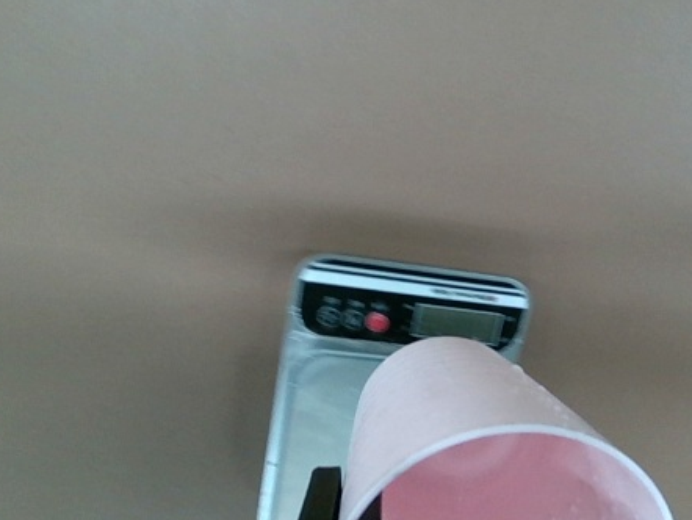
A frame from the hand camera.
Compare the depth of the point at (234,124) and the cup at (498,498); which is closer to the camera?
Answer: The cup at (498,498) is nearer the lens.
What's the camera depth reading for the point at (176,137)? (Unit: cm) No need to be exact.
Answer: 34 centimetres.
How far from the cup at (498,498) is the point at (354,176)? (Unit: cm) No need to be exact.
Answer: They're about 22 centimetres apart.
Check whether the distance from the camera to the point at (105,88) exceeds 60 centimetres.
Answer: No.
